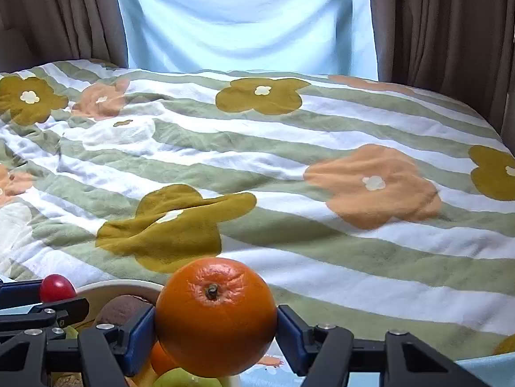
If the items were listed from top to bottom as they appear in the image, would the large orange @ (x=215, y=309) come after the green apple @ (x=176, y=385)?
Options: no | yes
no
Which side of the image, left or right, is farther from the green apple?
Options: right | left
right
